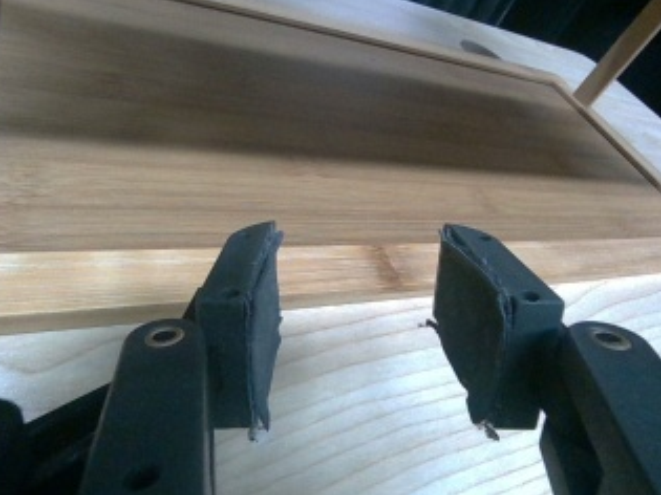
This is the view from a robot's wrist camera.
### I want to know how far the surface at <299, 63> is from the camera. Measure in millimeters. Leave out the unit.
268

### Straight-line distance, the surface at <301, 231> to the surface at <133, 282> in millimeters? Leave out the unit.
68

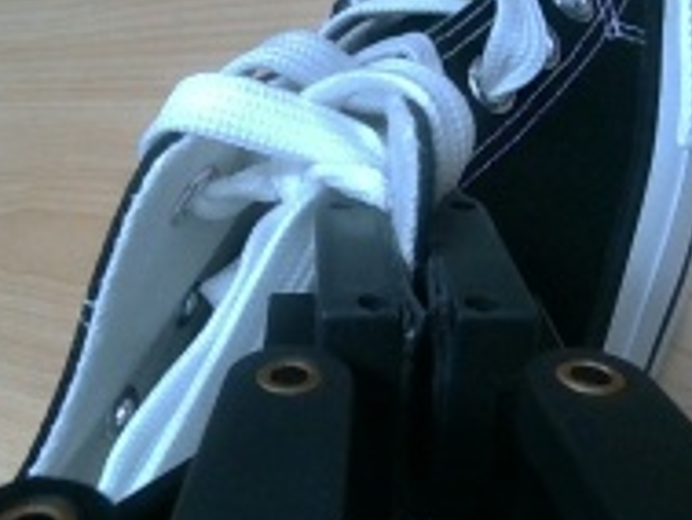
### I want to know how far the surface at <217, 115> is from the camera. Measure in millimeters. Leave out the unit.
114

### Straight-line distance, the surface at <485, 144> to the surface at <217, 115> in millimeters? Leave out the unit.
66

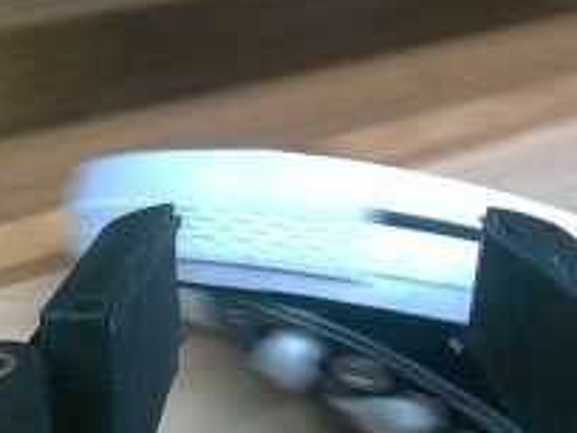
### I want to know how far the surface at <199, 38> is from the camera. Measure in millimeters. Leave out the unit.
321

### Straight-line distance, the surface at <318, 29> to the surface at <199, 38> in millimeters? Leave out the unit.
64

